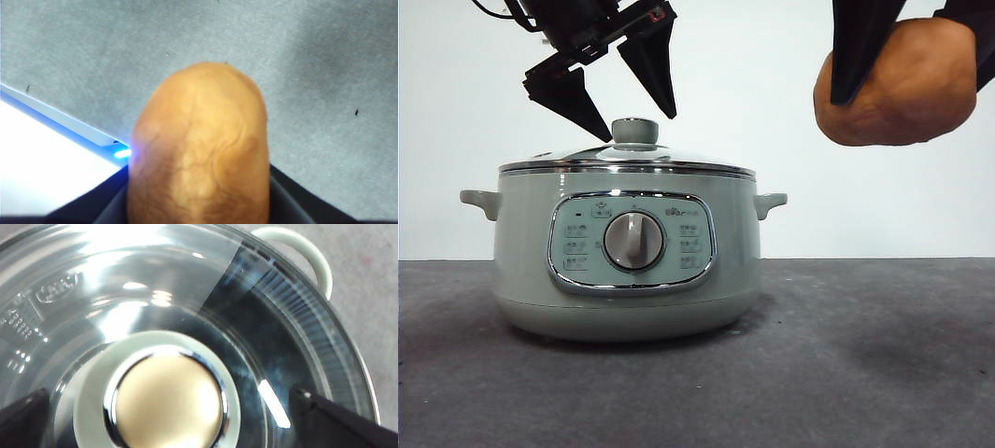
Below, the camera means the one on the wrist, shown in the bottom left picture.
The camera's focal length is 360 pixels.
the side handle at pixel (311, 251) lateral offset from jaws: 0.091 meters right.
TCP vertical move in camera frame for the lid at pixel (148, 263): Up.
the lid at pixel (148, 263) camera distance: 0.222 meters.
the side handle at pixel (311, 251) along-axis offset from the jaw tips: 0.130 meters.
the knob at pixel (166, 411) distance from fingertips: 0.005 meters.
